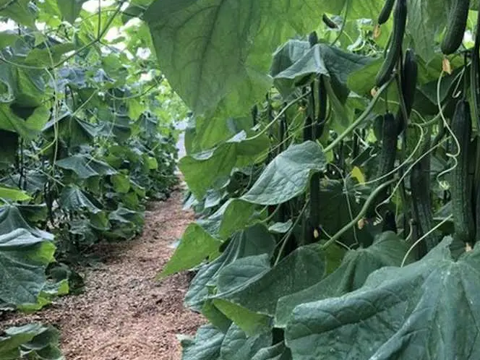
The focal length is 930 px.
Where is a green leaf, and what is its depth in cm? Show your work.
Pixel: (346, 274)
Opposite edges: (275, 317), (405, 242)
Size in the image = sqrt((405 - 275)**2 + (317 - 242)**2) = 150 px
Actual size ~ 19.4 cm
Distance from the camera = focal length * actual size / size in the image = 930 * 19.4 / 150 = 120.3 cm
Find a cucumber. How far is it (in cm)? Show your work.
Pixel: (461, 175)
Opposite edges: (461, 101), (464, 241)
Size in the image = sqrt((464 - 461)**2 + (241 - 101)**2) = 140 px
Actual size ~ 16.4 cm
Distance from the camera = focal length * actual size / size in the image = 930 * 16.4 / 140 = 108.9 cm
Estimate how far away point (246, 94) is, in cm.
145.6
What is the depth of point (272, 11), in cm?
124.8
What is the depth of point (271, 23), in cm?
126.5
